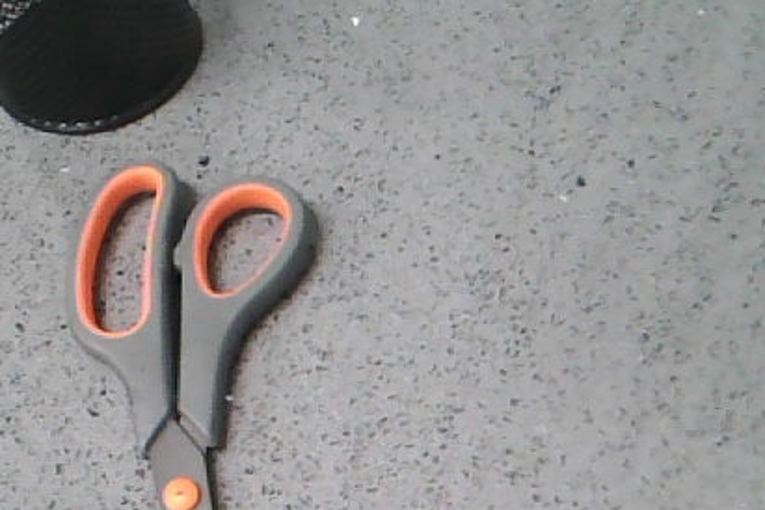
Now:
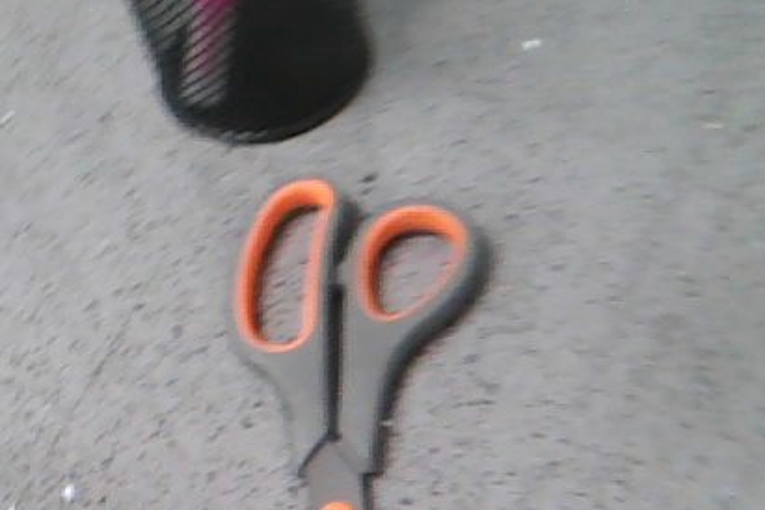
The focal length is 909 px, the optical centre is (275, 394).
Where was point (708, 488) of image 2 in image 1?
[526, 431]
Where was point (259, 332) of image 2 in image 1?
[101, 320]
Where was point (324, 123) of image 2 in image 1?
[158, 110]
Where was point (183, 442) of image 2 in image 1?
[30, 435]
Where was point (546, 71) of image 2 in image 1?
[367, 47]
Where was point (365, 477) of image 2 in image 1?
[208, 452]
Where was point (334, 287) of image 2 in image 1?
[172, 270]
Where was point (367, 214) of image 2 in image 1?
[202, 197]
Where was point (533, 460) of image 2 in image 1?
[367, 420]
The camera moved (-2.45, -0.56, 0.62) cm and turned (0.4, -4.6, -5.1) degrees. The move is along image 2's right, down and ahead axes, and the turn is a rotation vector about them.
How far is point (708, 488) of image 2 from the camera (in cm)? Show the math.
Same point in image 1: (526, 431)
Lens distortion: small
With the camera's turn undone = (526, 431) rotated by (-0.4, 4.6, 5.1) degrees = (602, 464)
Parallax in x = 602 − 708 = -106 px
Pixels from centre = 602 − 275 = 327 px
Depth = (focal length × move right − pixels from centre × move ahead) ÷ parallax = (909 × (-2.45) − 327 × 0.62) ÷ (-106) = (-2227.05 − 202.74) ÷ (-106) = -2429.79 ÷ (-106) = 22.9 cm
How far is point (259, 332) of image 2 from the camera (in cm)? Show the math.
Same point in image 1: (101, 320)
Lens distortion: small
With the camera's turn undone = (101, 320) rotated by (-0.4, 4.6, 5.1) degrees = (183, 315)
Parallax in x = 183 − 259 = -76 px
Pixels from centre = 183 − 275 = -92 px
Depth = (focal length × move right − pixels from centre × move ahead) ÷ parallax = (909 × (-2.45) − (-92) × 0.62) ÷ (-76) = (-2227.05 − (-57.04)) ÷ (-76) = -2170.01 ÷ (-76) = 28.6 cm
